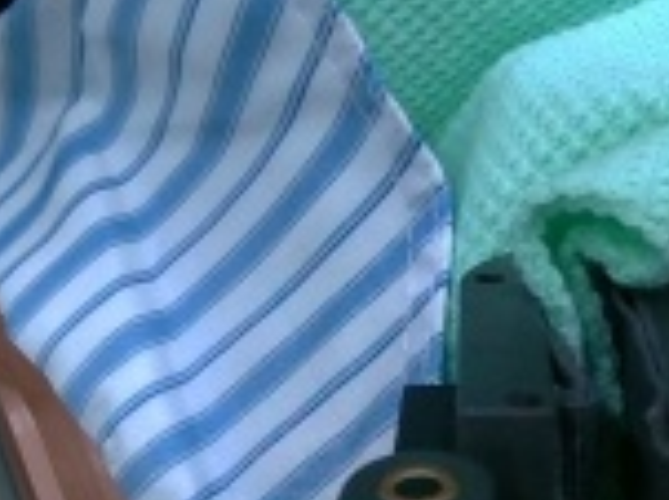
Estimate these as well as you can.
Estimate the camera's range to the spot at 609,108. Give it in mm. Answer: From the viewpoint of this photo, the spot at 609,108 is 94 mm away.
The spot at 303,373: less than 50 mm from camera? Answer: No
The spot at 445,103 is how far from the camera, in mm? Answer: Measured from the camera, the spot at 445,103 is 127 mm away.
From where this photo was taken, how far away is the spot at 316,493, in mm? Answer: The spot at 316,493 has a depth from the camera of 115 mm.
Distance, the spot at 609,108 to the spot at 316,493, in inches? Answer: Measured point to point, the spot at 609,108 and the spot at 316,493 are 2.2 in apart.
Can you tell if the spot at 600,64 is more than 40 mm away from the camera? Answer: Yes
